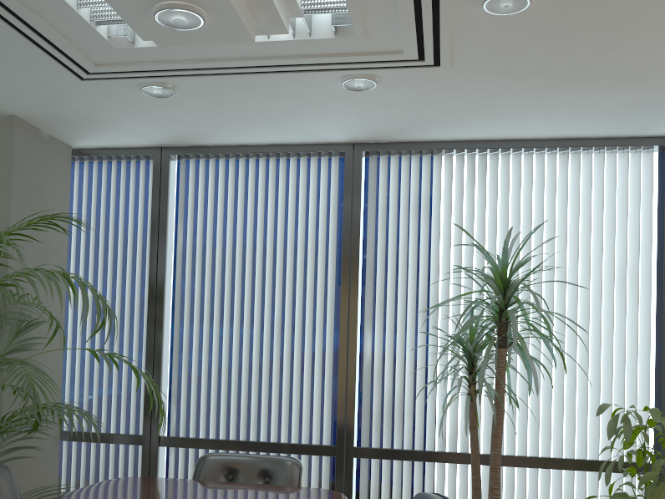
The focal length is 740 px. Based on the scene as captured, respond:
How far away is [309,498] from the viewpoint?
354 centimetres

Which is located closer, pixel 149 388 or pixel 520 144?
pixel 149 388

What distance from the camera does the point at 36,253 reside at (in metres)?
5.34

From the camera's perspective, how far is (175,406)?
5.63 metres

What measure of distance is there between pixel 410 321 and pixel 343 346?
534 millimetres

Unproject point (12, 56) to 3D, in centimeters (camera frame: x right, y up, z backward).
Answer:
(-175, 105, -411)

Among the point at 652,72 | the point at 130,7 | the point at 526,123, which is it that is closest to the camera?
the point at 130,7

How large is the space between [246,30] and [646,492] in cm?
316

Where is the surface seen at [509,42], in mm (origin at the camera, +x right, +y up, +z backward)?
(873, 1018, -3814)

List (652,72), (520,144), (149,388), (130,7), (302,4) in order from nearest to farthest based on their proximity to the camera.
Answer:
(130,7)
(302,4)
(652,72)
(149,388)
(520,144)

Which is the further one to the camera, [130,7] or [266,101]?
[266,101]

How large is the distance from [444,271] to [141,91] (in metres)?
2.47

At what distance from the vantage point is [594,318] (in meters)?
5.30

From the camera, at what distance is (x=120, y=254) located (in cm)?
589

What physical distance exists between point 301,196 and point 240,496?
9.08 ft

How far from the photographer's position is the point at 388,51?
3.95 meters

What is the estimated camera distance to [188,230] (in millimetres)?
5856

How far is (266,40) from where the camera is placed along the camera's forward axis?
151 inches

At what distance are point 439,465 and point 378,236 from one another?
5.79 ft

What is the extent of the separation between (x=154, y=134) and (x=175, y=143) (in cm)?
25

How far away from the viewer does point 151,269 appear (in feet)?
18.8

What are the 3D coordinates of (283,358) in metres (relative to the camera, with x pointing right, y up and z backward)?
(-0.38, -0.84, -5.61)

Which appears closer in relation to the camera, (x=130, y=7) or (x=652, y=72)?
(x=130, y=7)
